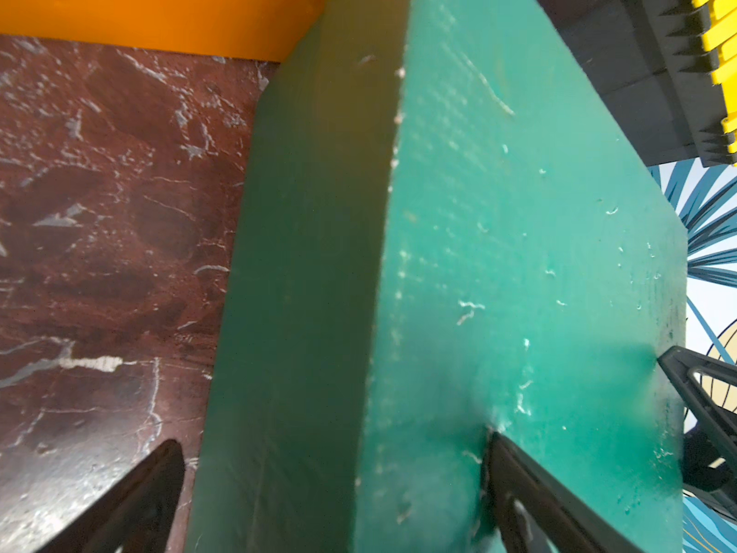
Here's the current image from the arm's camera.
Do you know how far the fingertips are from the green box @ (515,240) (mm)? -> About 85 mm from the green box @ (515,240).
